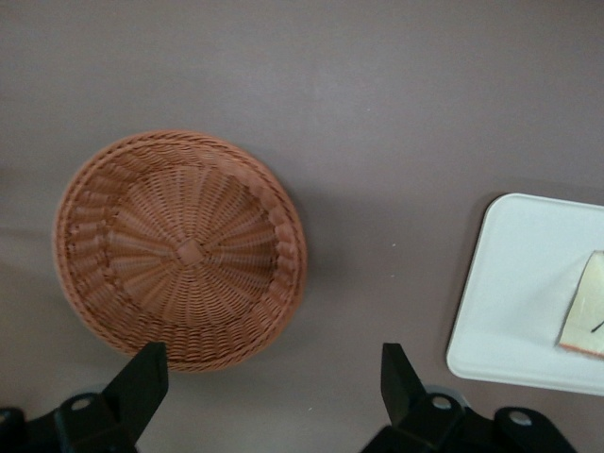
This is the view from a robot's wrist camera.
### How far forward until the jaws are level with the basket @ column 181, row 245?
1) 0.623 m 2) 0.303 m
2) 0.303 m

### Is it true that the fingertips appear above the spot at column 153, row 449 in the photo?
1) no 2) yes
2) yes

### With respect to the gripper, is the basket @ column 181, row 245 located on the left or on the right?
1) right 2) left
2) left

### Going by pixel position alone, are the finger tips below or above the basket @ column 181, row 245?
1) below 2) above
1) below

